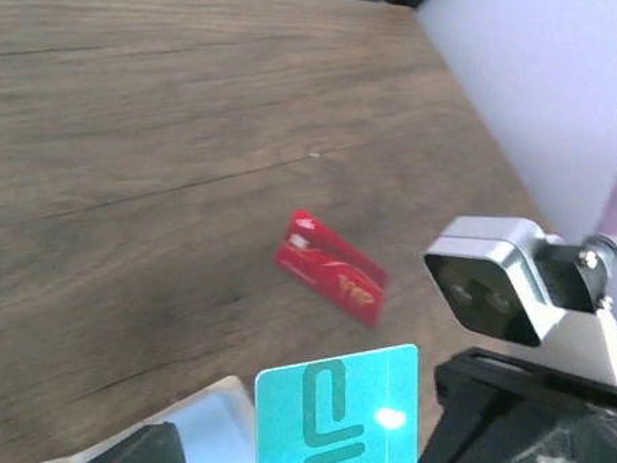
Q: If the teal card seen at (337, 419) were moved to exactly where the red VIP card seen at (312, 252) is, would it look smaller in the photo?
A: yes
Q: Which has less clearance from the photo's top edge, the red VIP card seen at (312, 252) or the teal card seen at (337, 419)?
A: the red VIP card
